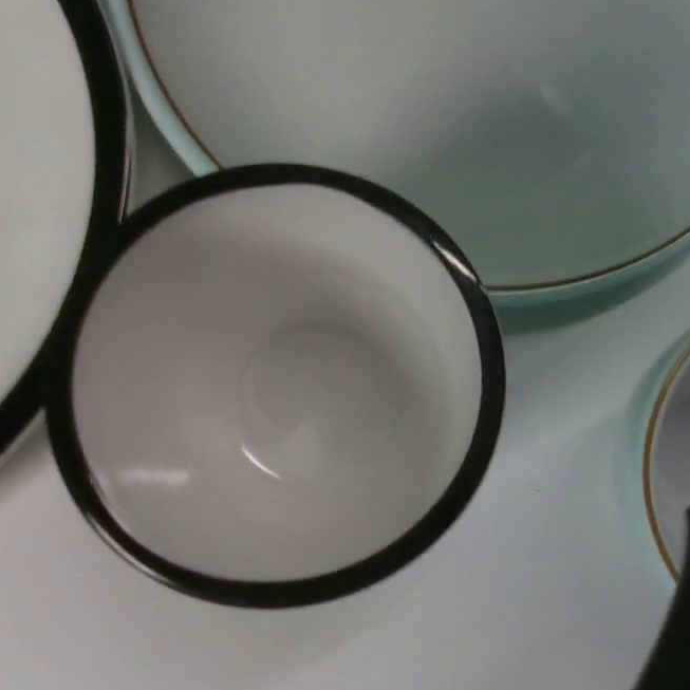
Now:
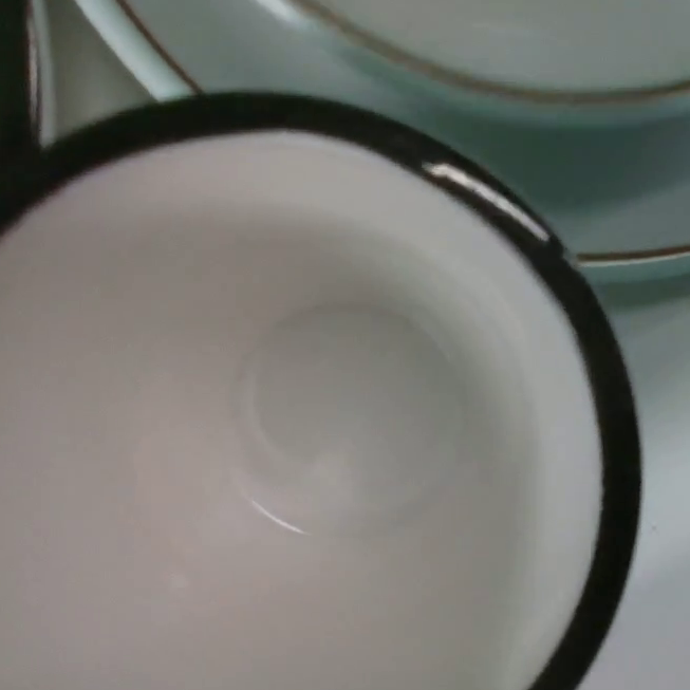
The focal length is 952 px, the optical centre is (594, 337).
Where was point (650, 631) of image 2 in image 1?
[535, 552]
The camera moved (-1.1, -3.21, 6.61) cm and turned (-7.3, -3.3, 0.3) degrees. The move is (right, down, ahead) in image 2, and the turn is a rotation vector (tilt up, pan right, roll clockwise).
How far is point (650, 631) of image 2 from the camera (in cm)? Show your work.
Same point in image 1: (535, 552)
Lens distortion: small
With the camera's turn undone = (535, 552) rotated by (7.3, 3.3, -0.3) degrees = (591, 427)
Parallax in y = 427 - 631 = -204 px
Pixels from centre = 427 - 337 = 90 px
Depth = (focal length · move down - pixels from centre · move ahead) / parallax = (952 · (-3.21) - 90 · 6.61) / (-204) = (-3055.92 - 594.9) / (-204) = -3650.82 / (-204) = 17.9 cm
